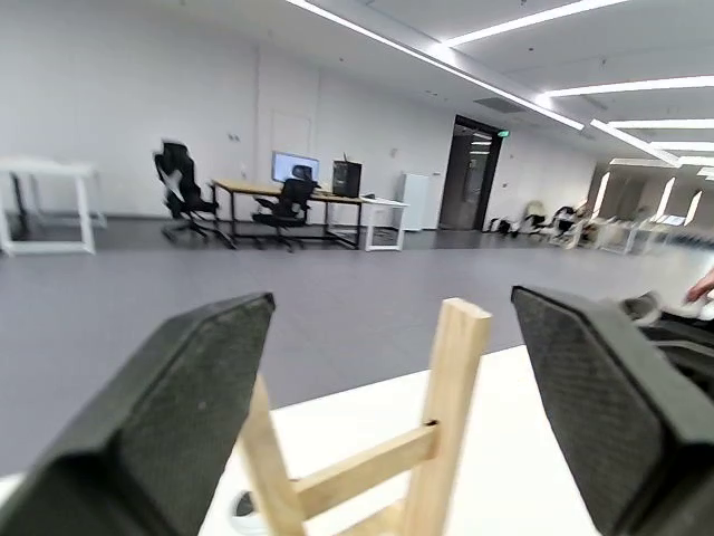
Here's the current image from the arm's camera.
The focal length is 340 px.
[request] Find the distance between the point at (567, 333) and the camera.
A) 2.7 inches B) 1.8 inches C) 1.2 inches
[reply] A
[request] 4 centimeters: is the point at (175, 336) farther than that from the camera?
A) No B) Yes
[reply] B
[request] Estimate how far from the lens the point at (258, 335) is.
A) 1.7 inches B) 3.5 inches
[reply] B
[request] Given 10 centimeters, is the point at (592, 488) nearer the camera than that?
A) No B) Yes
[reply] B
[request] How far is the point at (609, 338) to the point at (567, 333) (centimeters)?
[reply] 0.9 centimeters
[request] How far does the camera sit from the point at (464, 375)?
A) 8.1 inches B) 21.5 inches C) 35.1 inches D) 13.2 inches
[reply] A
